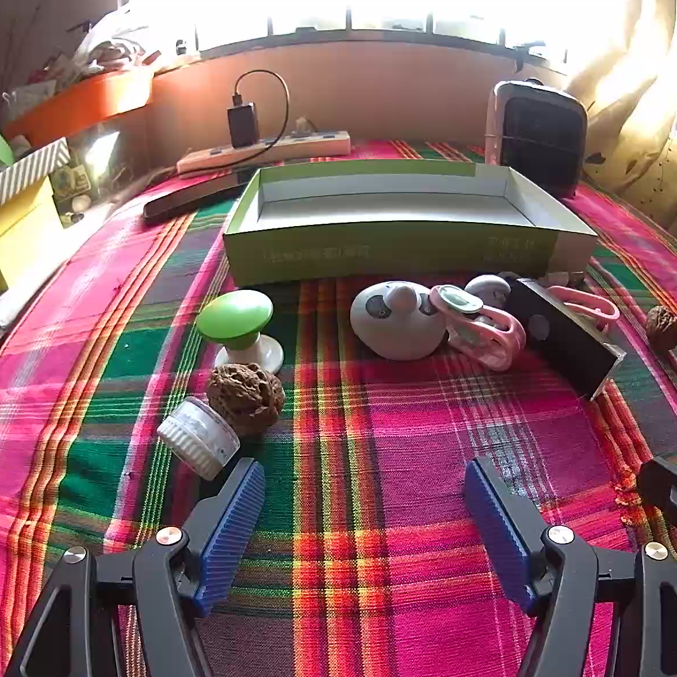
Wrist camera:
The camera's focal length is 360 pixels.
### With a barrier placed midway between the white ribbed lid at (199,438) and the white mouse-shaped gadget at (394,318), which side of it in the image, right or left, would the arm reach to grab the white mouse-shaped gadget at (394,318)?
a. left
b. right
b

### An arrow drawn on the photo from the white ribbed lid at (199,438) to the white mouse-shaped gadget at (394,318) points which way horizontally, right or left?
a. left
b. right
b

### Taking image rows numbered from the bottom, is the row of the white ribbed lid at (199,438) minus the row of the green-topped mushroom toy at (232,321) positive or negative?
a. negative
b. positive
a

